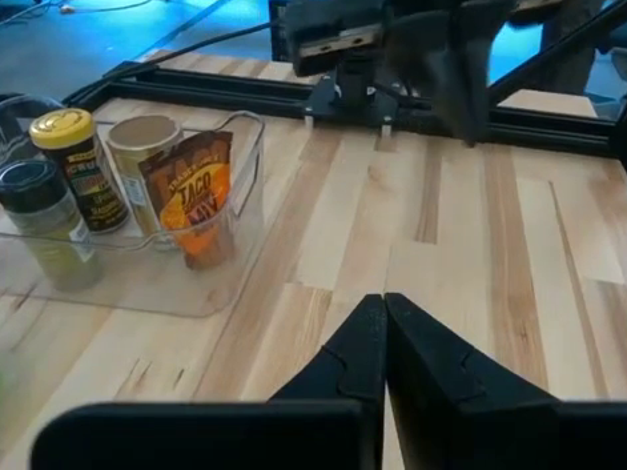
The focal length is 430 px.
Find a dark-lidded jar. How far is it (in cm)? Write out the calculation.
Pixel: (36, 213)
Edges: (14, 162), (91, 285)
Span in the image = √((91 − 14)² + (285 − 162)²) = 145 px
True span ≈ 10.8 cm
Depth = focal length × true span ÷ span in the image = 430 × 10.8 ÷ 145 = 32.0 cm
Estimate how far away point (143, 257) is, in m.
0.312
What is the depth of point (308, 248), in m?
0.421
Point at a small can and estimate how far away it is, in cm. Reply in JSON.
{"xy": [144, 143], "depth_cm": 34.3}
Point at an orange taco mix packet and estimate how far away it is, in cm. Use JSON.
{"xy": [197, 191], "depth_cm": 35.5}
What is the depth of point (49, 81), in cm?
251.7
